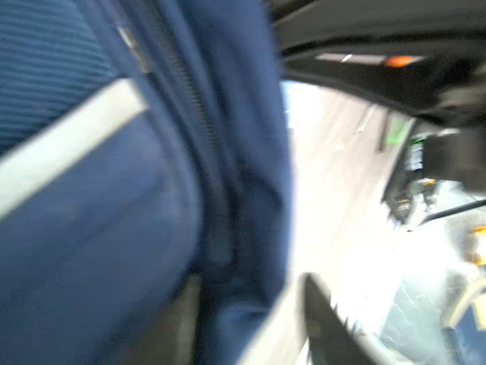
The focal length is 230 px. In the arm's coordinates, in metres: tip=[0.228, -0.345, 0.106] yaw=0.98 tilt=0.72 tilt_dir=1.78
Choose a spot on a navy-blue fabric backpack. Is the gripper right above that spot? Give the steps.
Navy-blue fabric backpack: pixel (29, 37)
Where the gripper would land: (177, 233)
Offset right in the image ≈ -0.068 m
Offset up in the image ≈ 0.081 m
Image right, in the arm's axes = (cos(yaw), sin(yaw)) = (cos(0.98), sin(0.98)) = (0.557, 0.830)
Image up, in the arm's axes = (-sin(yaw), cos(yaw)) = (-0.830, 0.557)
Move = offset right × image right + offset up × image up = -0.068 × (0.557, 0.830) + 0.081 × (-0.830, 0.557) = (-0.105, -0.011) m
Target = tip + move = (0.228, -0.345) + (-0.105, -0.011) = (0.123, -0.356) m
Length of the move = √((-0.105)² + (-0.011)²) = 0.106 m
Lined up (within 0.02 m)? 0.106 ≥ 0.02, so no
